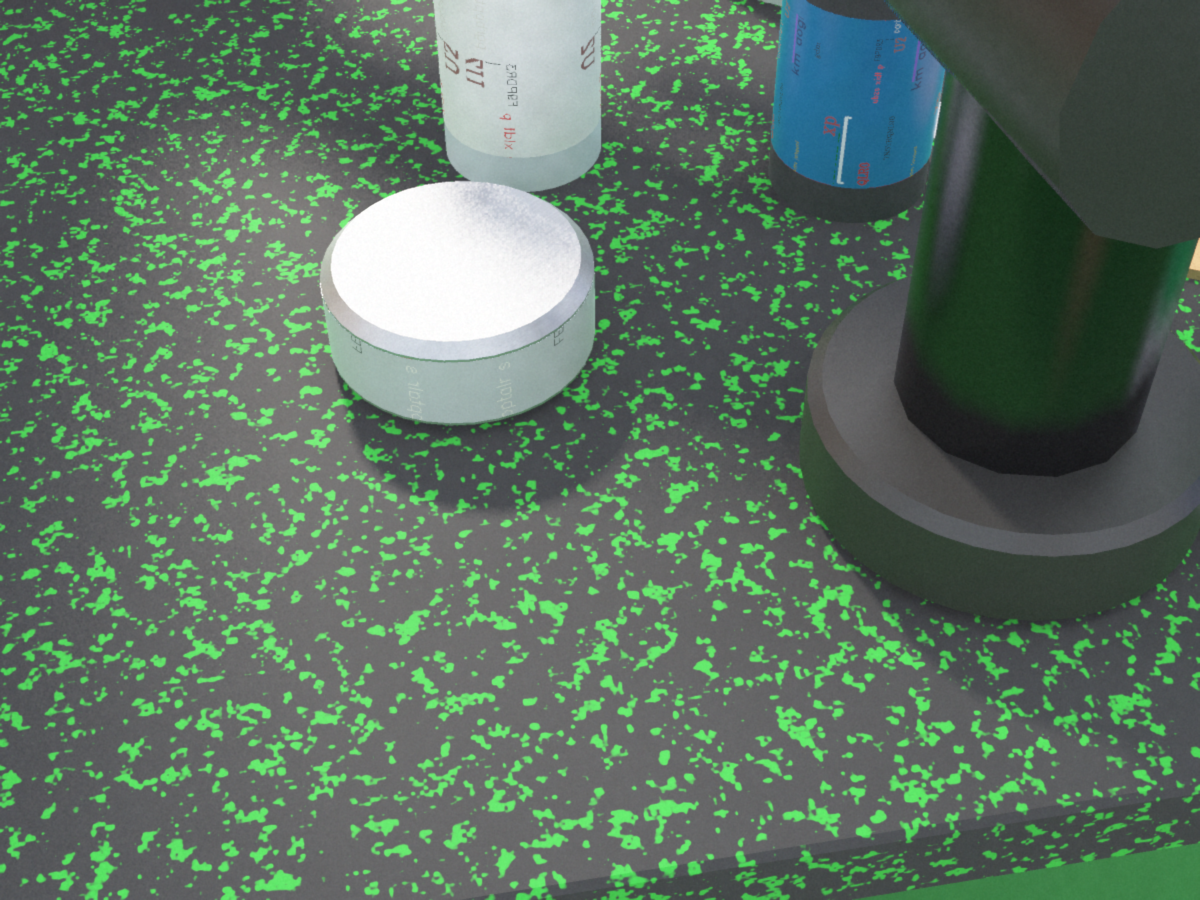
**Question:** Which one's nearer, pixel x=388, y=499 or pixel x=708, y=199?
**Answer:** The closer one is pixel x=388, y=499.

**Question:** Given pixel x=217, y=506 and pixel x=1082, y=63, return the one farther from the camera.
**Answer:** Probably pixel x=217, y=506.

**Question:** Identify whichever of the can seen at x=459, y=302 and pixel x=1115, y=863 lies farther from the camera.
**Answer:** It's pixel x=1115, y=863.

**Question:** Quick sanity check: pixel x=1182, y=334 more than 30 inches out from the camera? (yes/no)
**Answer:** No.

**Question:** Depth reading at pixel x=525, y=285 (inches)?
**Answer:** The camera is 19.9 inches from pixel x=525, y=285.

